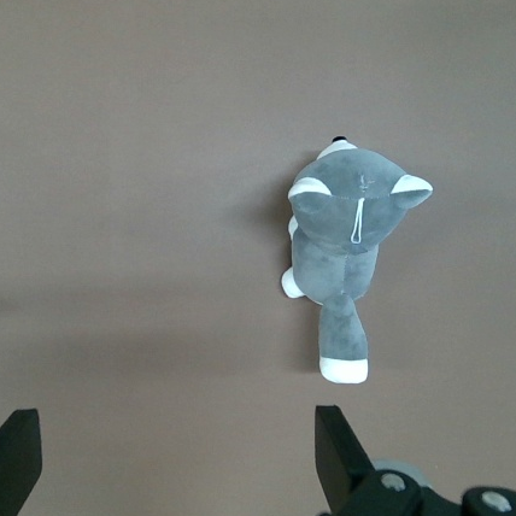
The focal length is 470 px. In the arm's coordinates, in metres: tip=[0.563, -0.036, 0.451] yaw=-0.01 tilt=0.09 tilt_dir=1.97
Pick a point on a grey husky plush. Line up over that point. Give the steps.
Grey husky plush: at (352, 194)
Where the gripper would land: (210, 277)
Offset right in the picture ≈ 0.144 m
Offset up in the picture ≈ 0.095 m
Picture right, in the arm's axes = (cos(yaw), sin(yaw)) = (cos(-0.01), sin(-0.01)) = (1.000, -0.010)
Picture up, in the arm's axes = (-sin(yaw), cos(yaw)) = (0.010, 1.000)
Move = offset right × picture right + offset up × picture up = 0.144 × (1.000, -0.010) + 0.095 × (0.010, 1.000) = (0.145, 0.094) m
New position = tip + move = (0.563, -0.036) + (0.145, 0.094) = (0.708, 0.058) m
Distance to move = √(0.145² + 0.094²) = 0.173 m
Lined up to begin with (within 0.02 m)? 0.173 ≥ 0.02, so no
